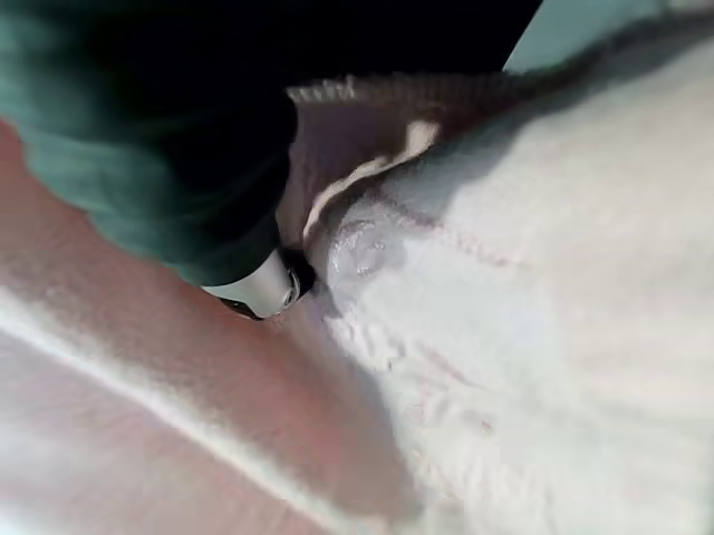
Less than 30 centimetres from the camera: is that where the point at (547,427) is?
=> Yes
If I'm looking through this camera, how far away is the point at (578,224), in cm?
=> 10.4 centimetres
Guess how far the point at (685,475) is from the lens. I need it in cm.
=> 9.7 centimetres
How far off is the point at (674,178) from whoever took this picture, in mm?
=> 91 millimetres
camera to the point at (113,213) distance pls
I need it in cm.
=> 6.4 centimetres
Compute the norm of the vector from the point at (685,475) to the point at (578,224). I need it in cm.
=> 7.7 centimetres
